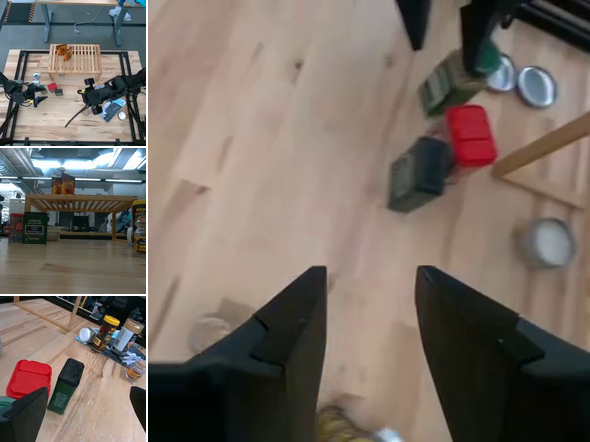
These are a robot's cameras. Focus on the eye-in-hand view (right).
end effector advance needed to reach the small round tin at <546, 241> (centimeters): 33
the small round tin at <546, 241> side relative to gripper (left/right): right
